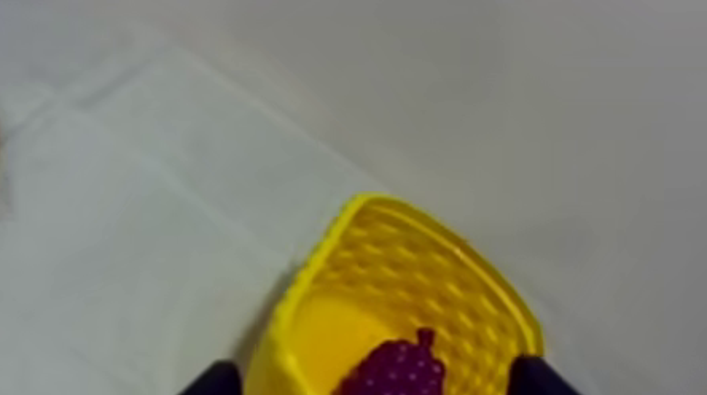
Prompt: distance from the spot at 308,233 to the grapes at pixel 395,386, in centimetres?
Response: about 17.3 cm

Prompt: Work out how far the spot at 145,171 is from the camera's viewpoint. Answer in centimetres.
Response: about 46.8 cm

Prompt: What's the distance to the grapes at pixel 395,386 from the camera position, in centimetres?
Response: about 40.0 cm

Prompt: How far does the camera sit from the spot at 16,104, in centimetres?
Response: about 43.3 cm

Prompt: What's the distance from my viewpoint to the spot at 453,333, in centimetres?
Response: about 47.6 cm

